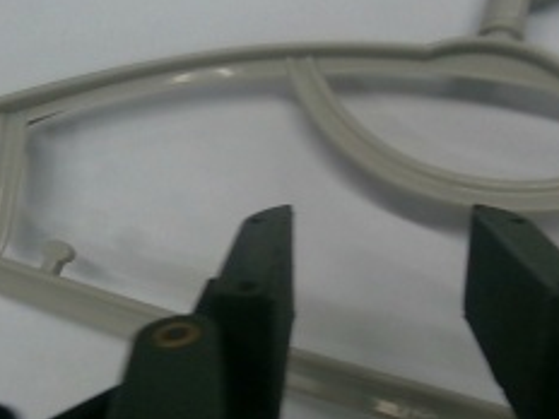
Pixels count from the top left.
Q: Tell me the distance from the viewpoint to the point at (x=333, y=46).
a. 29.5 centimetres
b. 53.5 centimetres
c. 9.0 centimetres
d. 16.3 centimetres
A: d.
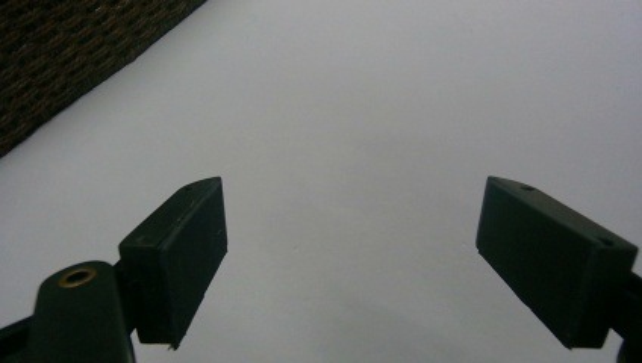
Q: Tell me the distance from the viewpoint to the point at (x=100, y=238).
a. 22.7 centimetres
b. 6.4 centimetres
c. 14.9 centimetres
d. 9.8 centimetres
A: a.
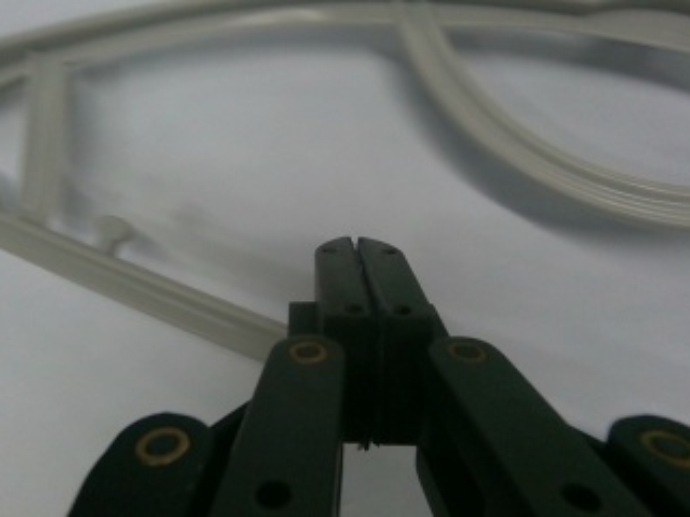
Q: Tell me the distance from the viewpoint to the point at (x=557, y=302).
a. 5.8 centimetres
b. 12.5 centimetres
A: b.
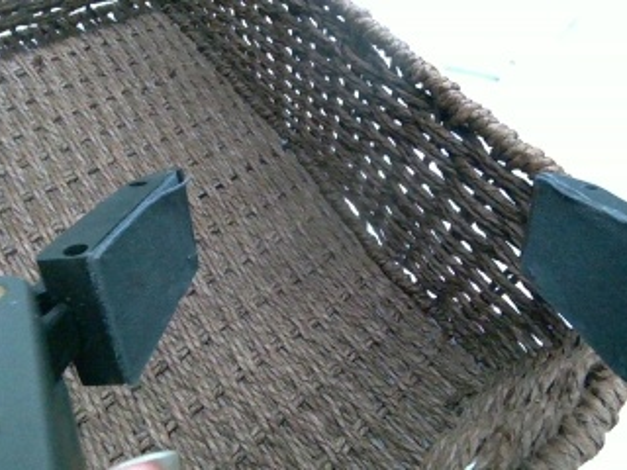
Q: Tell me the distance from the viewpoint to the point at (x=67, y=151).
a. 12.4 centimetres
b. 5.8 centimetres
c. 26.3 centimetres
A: c.
